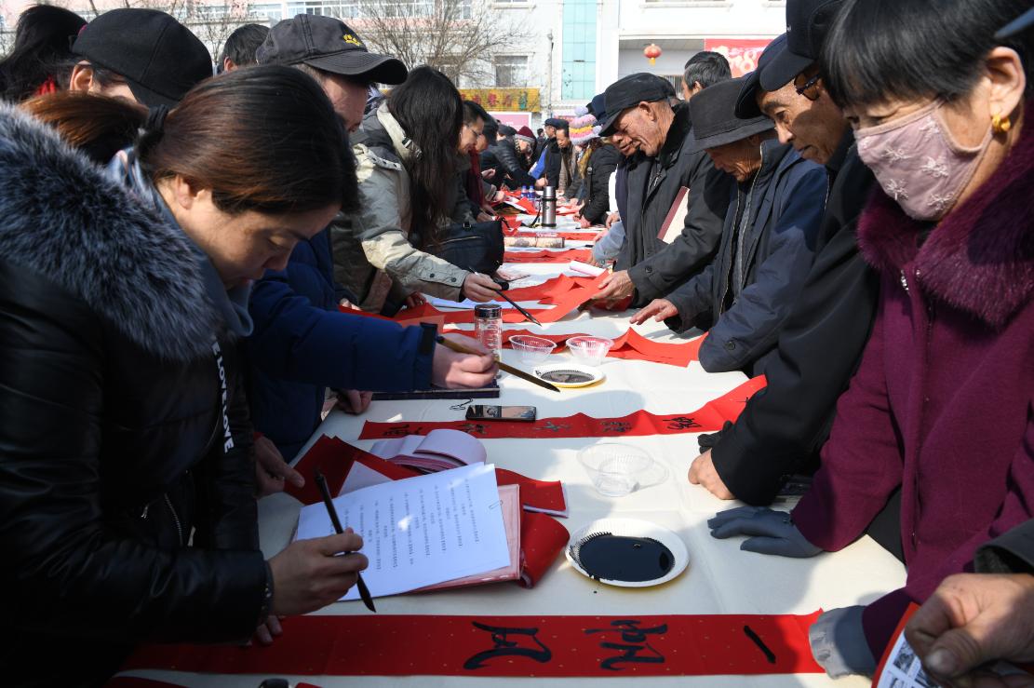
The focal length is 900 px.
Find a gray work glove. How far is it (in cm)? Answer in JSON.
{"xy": [763, 532], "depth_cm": 109.9}
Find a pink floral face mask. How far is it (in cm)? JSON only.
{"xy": [920, 161], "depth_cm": 92.6}
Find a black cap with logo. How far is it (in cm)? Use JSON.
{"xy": [328, 49], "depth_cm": 175.7}
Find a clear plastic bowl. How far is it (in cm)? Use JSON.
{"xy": [615, 467], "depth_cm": 128.9}
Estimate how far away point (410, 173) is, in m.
2.24
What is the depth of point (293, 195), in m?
0.89
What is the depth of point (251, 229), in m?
0.91
